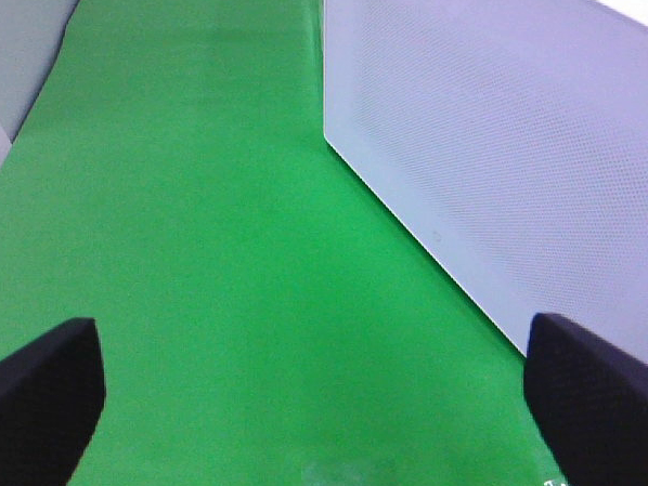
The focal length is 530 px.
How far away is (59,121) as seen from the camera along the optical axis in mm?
582

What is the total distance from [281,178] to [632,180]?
319mm

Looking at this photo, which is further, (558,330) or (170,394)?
(170,394)

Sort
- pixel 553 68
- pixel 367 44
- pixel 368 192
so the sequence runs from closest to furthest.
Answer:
pixel 553 68, pixel 367 44, pixel 368 192

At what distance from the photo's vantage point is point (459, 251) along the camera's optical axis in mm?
403

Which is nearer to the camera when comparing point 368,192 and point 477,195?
point 477,195

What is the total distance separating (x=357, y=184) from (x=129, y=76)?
13.02 inches

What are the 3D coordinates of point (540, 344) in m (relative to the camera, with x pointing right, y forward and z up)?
(0.046, 0.116, -0.021)

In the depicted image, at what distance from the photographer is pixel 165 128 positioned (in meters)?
0.568

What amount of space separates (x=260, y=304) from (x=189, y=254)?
0.083 m

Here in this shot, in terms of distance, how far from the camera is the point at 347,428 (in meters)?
0.356

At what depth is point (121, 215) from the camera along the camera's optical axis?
1.591ft

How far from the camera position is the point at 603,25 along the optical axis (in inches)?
9.27

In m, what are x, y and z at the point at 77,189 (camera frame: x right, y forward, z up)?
(-0.236, 0.509, 0.051)

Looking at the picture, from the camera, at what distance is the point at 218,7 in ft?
2.429

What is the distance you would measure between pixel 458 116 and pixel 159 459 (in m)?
0.289

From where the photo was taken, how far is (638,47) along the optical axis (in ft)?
0.739

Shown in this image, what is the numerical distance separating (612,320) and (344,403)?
0.564ft

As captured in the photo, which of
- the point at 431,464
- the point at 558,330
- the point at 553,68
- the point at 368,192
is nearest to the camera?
the point at 558,330

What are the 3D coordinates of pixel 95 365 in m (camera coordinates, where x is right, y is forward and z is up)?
(-0.050, 0.118, -0.027)

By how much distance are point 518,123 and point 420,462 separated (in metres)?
0.213

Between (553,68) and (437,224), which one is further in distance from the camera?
(437,224)

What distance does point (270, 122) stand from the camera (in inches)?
22.39
